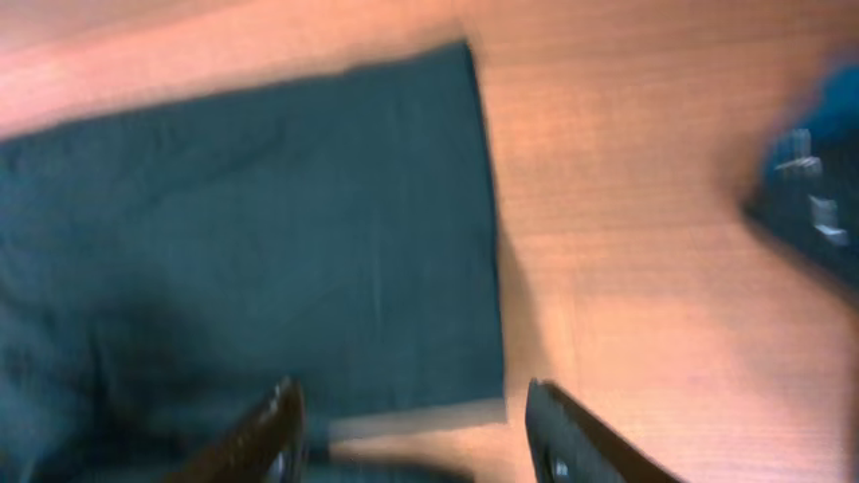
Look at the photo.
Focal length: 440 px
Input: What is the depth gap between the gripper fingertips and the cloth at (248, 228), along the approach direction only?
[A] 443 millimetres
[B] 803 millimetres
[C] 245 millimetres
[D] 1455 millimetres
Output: [C]
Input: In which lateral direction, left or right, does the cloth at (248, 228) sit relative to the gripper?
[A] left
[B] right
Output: [A]
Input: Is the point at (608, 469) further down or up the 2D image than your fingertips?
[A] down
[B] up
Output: [A]
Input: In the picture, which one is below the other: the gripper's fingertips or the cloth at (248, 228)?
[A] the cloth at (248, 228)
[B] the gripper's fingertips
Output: [B]
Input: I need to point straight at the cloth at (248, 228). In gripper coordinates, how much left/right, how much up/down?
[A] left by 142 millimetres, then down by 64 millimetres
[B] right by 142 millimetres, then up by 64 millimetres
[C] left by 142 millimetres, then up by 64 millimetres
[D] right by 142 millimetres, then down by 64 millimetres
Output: [A]
